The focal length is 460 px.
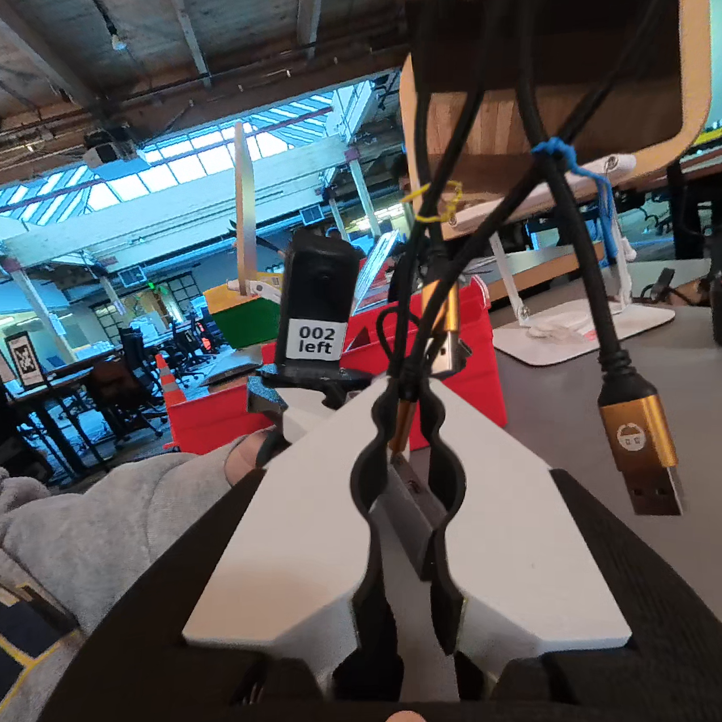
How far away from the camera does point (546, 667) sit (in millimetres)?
54

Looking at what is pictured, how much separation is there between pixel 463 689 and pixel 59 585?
285mm

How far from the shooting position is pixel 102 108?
5.398 m

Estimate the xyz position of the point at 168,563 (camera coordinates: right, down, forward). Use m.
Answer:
(-0.031, 0.034, 0.076)

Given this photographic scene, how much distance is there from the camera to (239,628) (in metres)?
0.063

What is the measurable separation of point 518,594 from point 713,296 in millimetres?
403

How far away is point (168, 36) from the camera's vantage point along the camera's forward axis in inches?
198.39

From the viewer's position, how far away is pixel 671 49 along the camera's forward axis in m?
0.417

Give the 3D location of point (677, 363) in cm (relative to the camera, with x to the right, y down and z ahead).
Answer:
(27.1, 0.4, 36.3)

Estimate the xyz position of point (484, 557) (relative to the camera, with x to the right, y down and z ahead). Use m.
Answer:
(0.021, 0.033, 0.071)

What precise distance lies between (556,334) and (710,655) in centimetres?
51.0

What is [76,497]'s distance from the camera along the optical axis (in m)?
0.354

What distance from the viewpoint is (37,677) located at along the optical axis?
0.800 feet

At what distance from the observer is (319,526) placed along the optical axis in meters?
0.080

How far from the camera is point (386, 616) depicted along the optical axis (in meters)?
0.209
